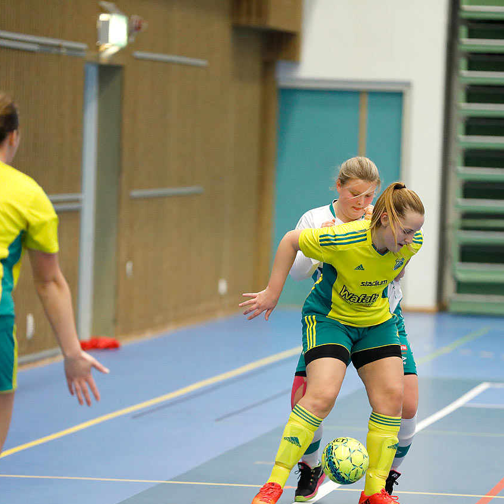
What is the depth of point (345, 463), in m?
9.84
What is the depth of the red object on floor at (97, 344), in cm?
2098.4
